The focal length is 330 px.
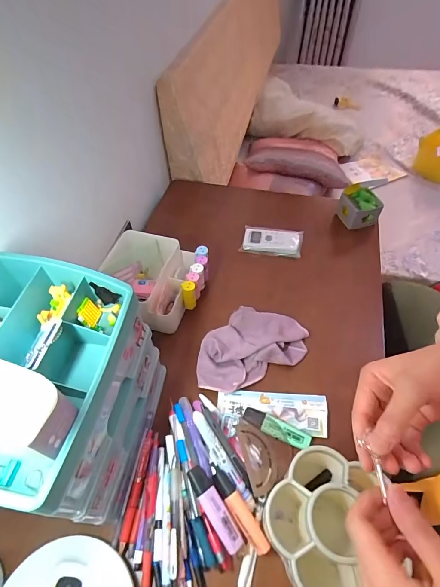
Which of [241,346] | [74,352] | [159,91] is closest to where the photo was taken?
[74,352]

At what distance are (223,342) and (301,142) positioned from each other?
129.1cm

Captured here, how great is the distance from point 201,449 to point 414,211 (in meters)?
1.358

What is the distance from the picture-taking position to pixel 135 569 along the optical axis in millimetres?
406

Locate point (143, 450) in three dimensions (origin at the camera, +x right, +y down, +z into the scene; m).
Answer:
(-0.107, 0.220, 0.459)

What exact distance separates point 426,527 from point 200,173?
0.898 meters

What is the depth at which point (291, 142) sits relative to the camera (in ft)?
4.997

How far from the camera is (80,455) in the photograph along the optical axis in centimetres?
32.2

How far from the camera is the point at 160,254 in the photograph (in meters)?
0.647

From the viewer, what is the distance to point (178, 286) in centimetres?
61.4

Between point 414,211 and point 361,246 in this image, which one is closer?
point 361,246

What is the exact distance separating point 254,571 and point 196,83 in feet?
3.524

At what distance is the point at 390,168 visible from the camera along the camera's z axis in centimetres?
156.0

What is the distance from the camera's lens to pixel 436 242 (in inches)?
49.53

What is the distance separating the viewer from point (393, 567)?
207 millimetres

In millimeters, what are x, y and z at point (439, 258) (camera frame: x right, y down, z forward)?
(803, -126, 1198)

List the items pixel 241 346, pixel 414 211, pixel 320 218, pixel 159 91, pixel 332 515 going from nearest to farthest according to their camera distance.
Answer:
pixel 332 515
pixel 241 346
pixel 159 91
pixel 320 218
pixel 414 211

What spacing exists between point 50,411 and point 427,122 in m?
2.657

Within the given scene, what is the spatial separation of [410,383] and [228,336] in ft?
1.152

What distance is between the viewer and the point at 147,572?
1.324ft

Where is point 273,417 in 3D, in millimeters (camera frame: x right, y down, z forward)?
(81, 190, 503)

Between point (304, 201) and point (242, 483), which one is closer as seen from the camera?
point (242, 483)

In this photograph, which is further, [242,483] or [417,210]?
[417,210]
